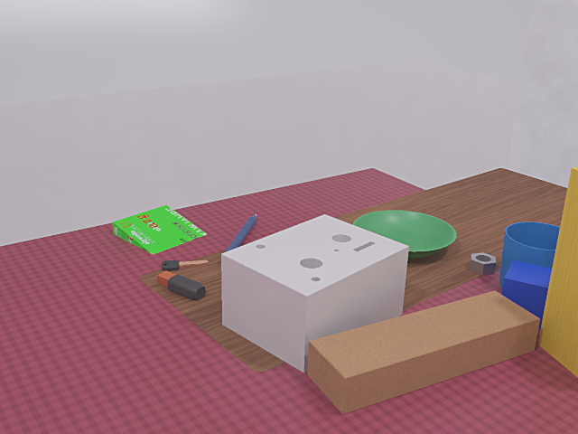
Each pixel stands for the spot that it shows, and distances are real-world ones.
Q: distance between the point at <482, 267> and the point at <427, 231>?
10.3 centimetres
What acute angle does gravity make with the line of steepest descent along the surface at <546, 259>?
1°
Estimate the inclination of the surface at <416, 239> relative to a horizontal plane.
2°
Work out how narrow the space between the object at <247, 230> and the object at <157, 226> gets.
3.9 centimetres
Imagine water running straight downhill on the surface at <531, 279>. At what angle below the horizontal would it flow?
2°
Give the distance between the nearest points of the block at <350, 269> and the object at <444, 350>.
0.4 centimetres
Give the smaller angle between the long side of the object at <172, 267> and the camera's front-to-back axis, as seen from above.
77°
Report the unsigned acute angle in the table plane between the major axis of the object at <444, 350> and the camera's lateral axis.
28°
